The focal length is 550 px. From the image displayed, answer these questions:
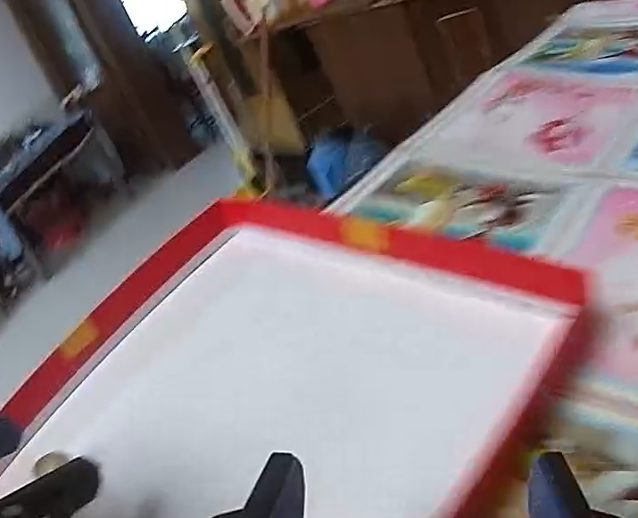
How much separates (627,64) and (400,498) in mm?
413

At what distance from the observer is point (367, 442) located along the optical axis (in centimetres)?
20.2

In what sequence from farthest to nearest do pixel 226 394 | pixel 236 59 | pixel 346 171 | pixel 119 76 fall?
pixel 119 76 > pixel 236 59 > pixel 346 171 > pixel 226 394

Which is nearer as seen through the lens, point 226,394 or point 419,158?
point 226,394

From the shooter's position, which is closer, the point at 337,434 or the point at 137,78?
the point at 337,434

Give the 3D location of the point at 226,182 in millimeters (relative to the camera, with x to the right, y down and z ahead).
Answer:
(-525, -433, 3042)

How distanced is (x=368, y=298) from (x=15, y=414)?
9.03 inches

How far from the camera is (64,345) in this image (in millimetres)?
315

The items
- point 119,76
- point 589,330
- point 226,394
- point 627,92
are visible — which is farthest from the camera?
point 119,76

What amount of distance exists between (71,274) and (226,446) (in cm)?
320.6

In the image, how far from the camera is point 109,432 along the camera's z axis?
26.9 cm

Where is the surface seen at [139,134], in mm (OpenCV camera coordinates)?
(-1297, -906, 3733)

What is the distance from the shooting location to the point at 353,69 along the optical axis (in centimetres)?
166.5

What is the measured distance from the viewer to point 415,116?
5.296 feet

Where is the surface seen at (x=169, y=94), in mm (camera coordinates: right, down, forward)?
(-1081, -1173, 3705)

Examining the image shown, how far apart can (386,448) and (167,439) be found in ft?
0.368

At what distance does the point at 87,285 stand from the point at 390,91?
1988 millimetres

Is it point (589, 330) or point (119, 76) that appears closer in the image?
point (589, 330)

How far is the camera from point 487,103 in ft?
1.357

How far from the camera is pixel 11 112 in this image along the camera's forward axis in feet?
13.964

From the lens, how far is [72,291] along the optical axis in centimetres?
284.1

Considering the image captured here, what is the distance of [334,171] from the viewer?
5.838 ft

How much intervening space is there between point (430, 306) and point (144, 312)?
0.640 ft
